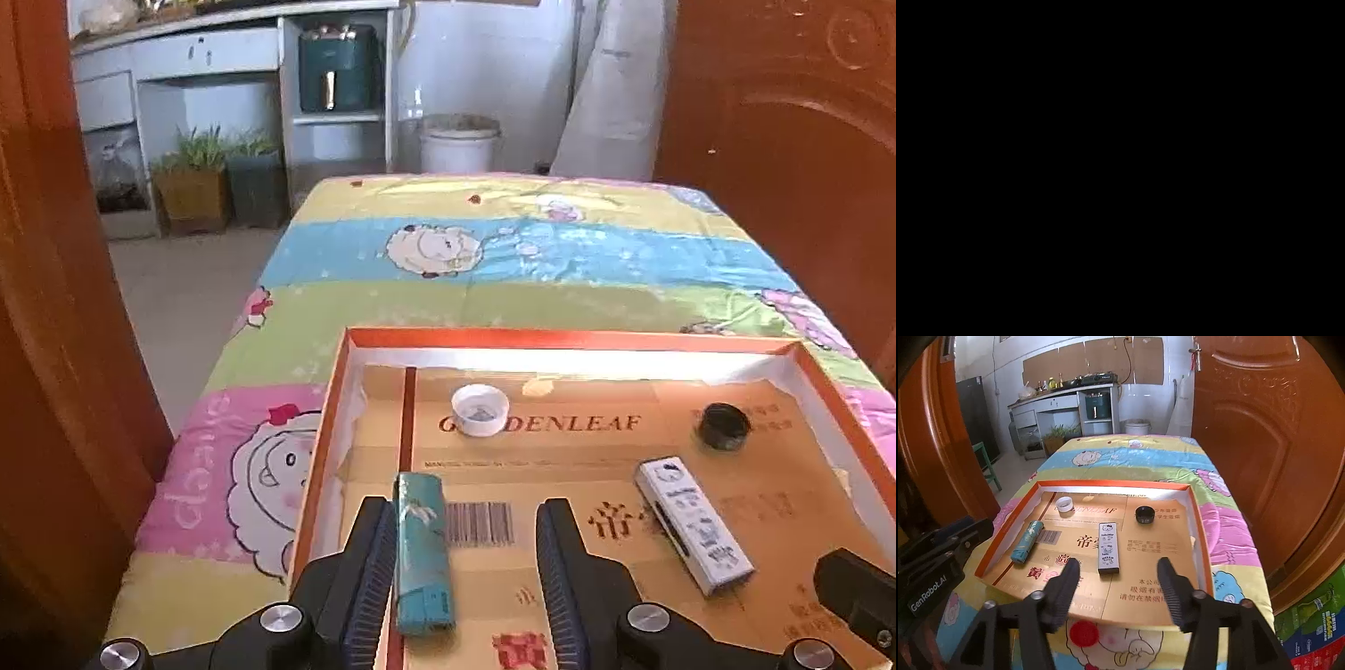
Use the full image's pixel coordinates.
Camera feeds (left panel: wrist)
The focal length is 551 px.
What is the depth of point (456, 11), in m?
1.713
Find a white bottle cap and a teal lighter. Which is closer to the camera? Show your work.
White bottle cap: at (481, 409), depth ≈ 29.6 cm
Teal lighter: at (422, 554), depth ≈ 21.5 cm
Depths: 21.5 < 29.6
Answer: teal lighter
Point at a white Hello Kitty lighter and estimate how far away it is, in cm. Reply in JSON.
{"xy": [694, 525], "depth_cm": 23.1}
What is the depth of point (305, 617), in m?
0.077
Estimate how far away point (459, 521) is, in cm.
24.8
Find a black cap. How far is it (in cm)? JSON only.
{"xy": [726, 427], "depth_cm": 29.0}
